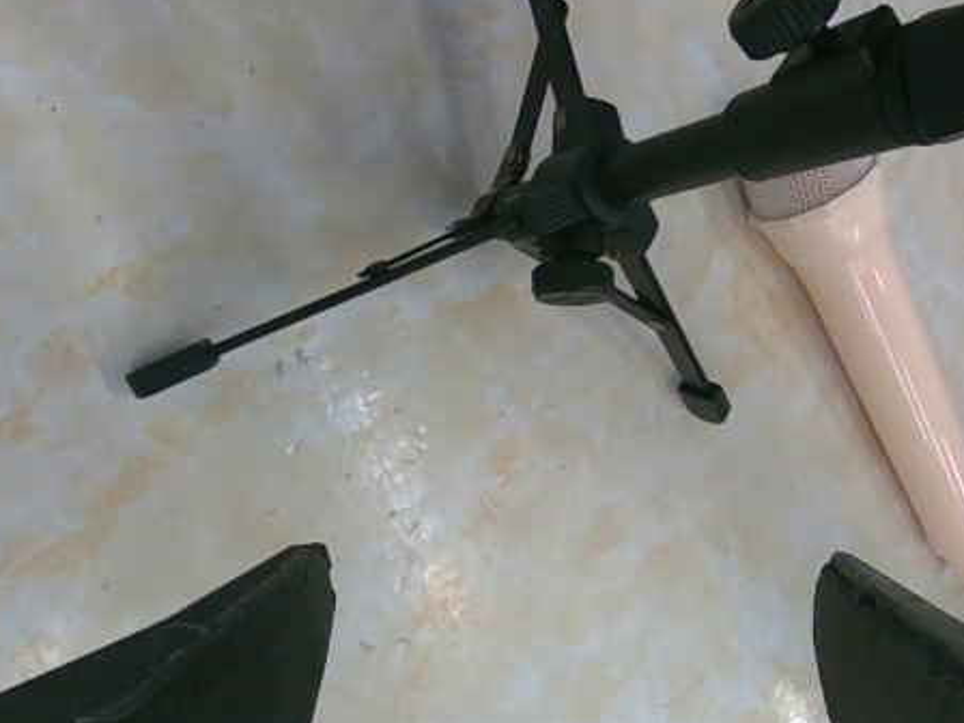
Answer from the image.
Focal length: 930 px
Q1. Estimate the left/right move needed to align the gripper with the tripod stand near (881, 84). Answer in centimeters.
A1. 5.3 cm to the right

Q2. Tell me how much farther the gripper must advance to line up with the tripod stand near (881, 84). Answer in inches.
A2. ~2.6 in

